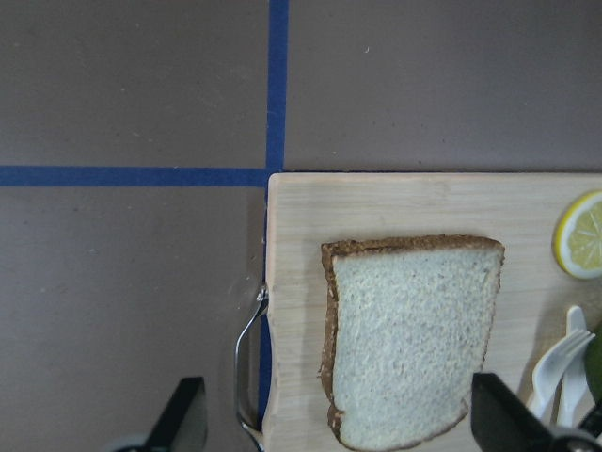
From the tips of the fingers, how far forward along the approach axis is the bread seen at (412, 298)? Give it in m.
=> 0.091 m
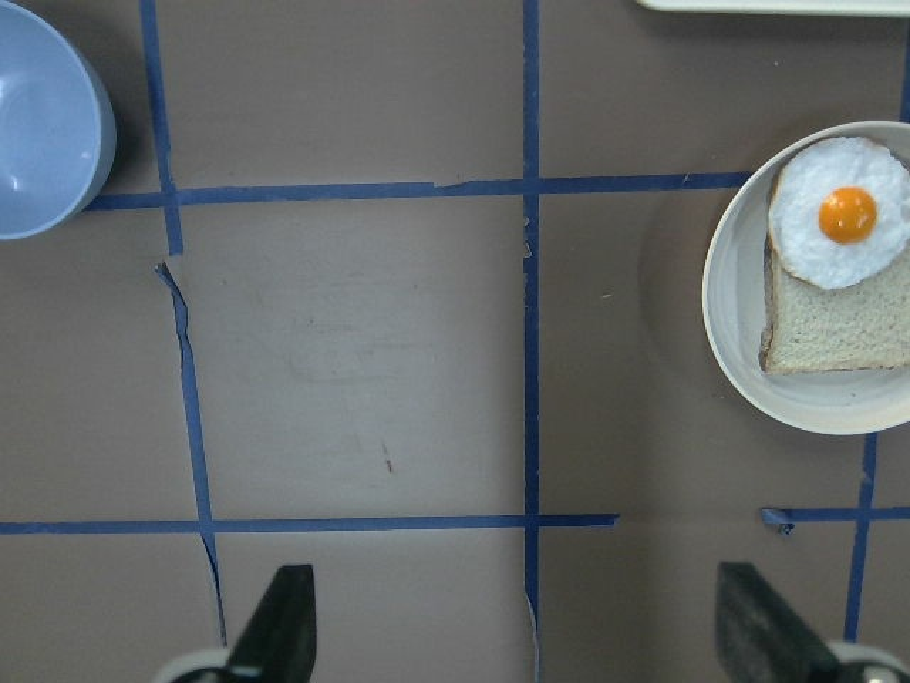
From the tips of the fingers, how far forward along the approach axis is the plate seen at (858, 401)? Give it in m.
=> 0.293 m
